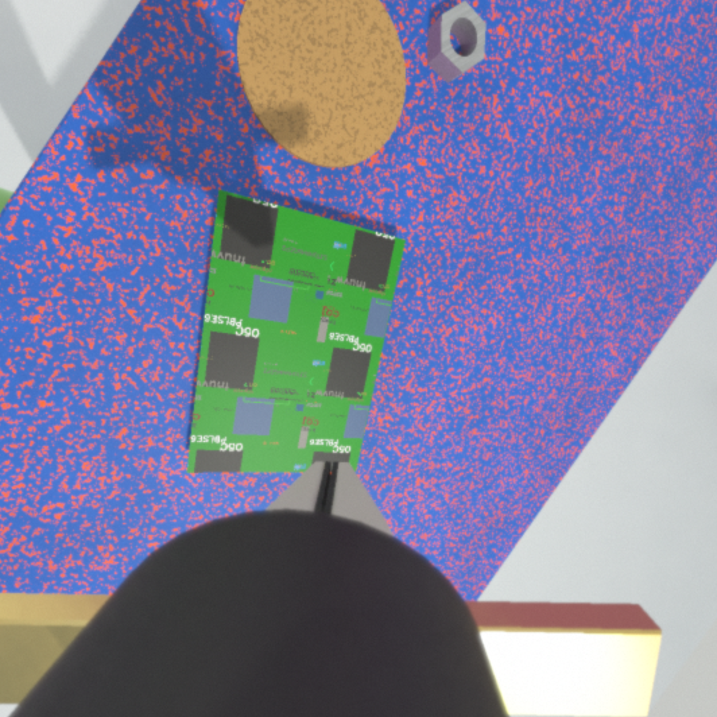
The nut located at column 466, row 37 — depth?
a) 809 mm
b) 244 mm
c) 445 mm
b
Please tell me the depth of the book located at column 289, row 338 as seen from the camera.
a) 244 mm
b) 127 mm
a
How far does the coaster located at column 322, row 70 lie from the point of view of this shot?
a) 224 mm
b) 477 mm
a
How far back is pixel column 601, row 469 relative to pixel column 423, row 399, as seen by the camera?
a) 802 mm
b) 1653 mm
b
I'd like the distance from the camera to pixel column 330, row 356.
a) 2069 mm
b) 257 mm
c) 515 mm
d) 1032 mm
b
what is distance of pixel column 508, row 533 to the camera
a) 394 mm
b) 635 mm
a
